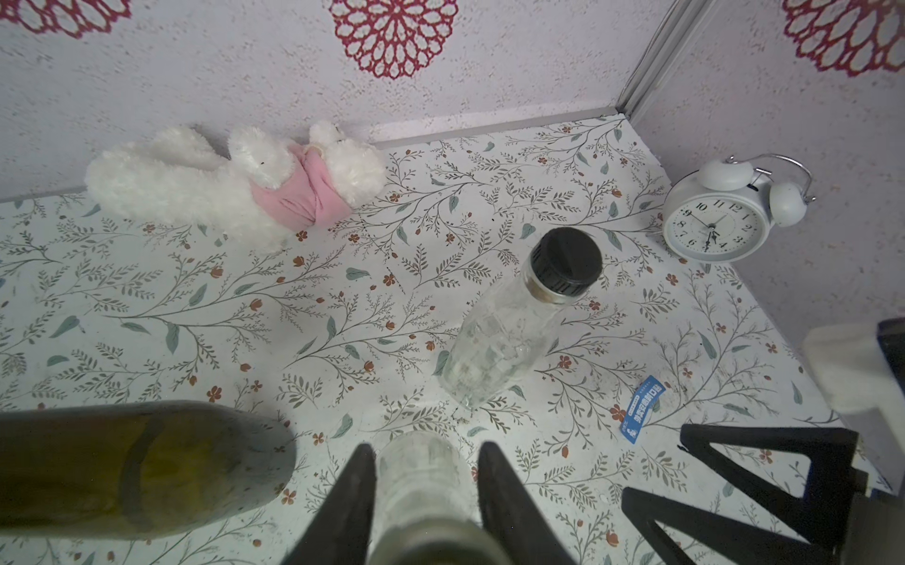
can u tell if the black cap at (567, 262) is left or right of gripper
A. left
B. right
B
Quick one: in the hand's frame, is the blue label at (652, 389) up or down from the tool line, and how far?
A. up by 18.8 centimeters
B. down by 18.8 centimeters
B
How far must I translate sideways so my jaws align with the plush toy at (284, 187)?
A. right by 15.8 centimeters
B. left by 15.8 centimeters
B
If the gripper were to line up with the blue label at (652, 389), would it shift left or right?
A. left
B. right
B
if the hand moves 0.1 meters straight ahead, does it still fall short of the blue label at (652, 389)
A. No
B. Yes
B
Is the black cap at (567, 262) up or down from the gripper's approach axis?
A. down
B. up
B
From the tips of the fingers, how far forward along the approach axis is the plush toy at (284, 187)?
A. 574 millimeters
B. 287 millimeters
B
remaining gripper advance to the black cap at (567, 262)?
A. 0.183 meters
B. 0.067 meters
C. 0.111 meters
B
